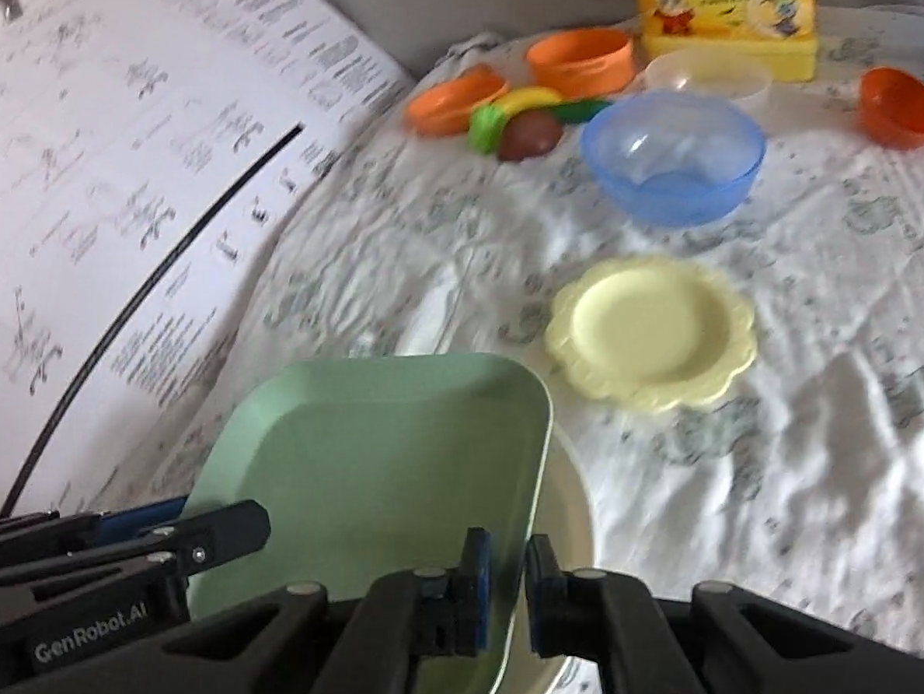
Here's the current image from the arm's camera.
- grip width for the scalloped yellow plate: 9.9 cm.
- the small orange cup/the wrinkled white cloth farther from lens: The small orange cup.
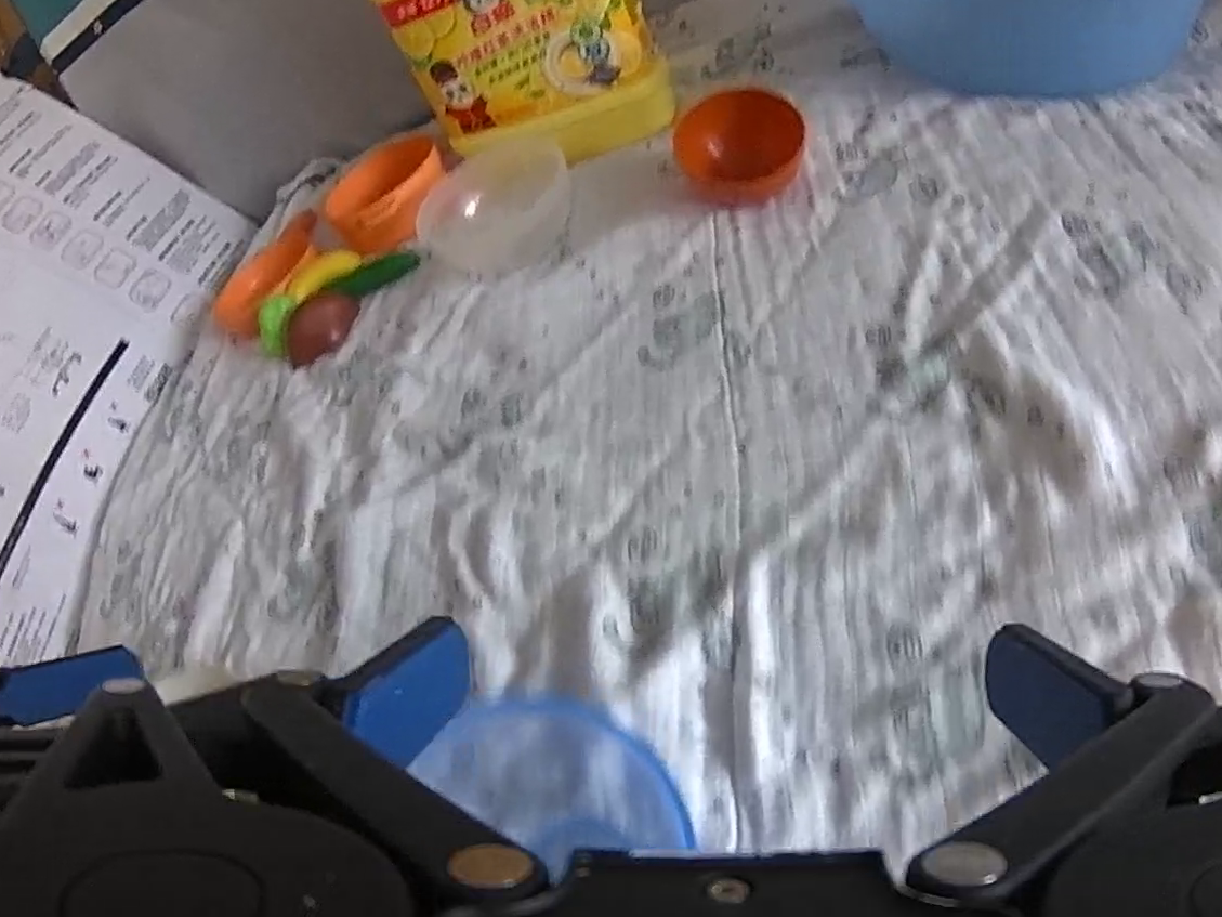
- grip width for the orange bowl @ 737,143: 6.5 cm.
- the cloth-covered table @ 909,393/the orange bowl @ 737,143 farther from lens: The orange bowl.
